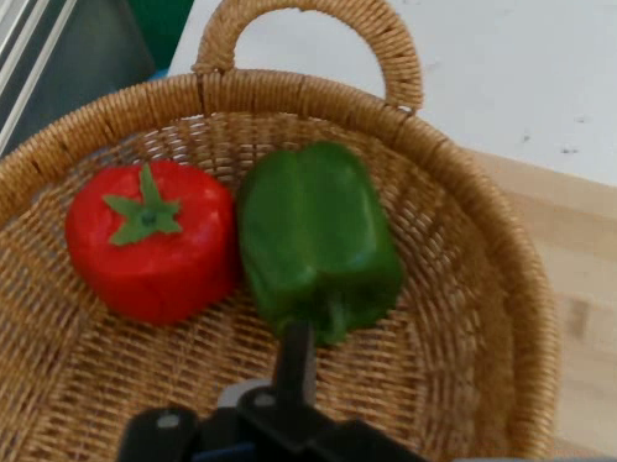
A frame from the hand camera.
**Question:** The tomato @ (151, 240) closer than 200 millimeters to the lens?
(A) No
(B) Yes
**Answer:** A

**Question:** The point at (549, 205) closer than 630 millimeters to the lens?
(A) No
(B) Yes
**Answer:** B

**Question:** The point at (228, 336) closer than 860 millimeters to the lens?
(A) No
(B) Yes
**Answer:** B

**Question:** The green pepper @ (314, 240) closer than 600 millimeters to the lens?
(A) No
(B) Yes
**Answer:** B

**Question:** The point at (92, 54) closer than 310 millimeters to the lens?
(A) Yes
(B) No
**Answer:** B

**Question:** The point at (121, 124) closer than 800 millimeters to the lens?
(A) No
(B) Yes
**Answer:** B

